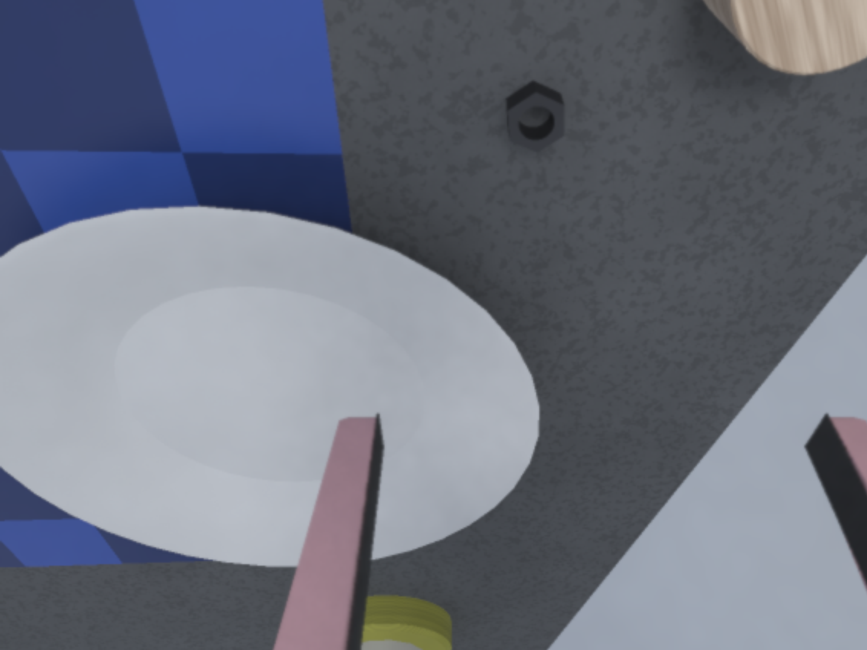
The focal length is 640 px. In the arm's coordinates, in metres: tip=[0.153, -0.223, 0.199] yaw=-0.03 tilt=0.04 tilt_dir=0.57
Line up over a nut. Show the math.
Nut: pixel (543, 131)
Spot straight below the gripper: (541, 163)
Error right in the picture ≈ -0.001 m
Error up in the picture ≈ 0.013 m
Picture right, in the arm's axes = (cos(yaw), sin(yaw)) = (cos(-0.03), sin(-0.03)) = (1.000, -0.030)
Picture up, in the arm's axes = (-sin(yaw), cos(yaw)) = (0.030, 1.000)
Move = error right × picture right + error up × picture up = -0.001 × (1.000, -0.030) + 0.013 × (0.030, 1.000) = (-0.001, 0.013) m
Target = tip + move = (0.153, -0.223) + (-0.001, 0.013) = (0.152, -0.210) m
Distance to move = √((-0.001)² + 0.013²) = 0.013 m
Lined up before moving (within 0.02 m)? 0.013 < 0.02, so yes
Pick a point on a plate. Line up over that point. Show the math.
Plate: pixel (248, 382)
Spot straight below the gripper: (541, 163)
Error right in the picture ≈ -0.110 m
Error up in the picture ≈ -0.095 m
Picture right, in the arm's axes = (cos(yaw), sin(yaw)) = (cos(-0.03), sin(-0.03)) = (1.000, -0.030)
Picture up, in the arm's axes = (-sin(yaw), cos(yaw)) = (0.030, 1.000)
Move = error right × picture right + error up × picture up = -0.110 × (1.000, -0.030) + (-0.095) × (0.030, 1.000) = (-0.113, -0.092) m
Target = tip + move = (0.153, -0.223) + (-0.113, -0.092) = (0.040, -0.315) m
Distance to move = √((-0.113)² + (-0.092)²) = 0.146 m
Lined up before moving (within 0.02 m)? 0.146 ≥ 0.02, so no
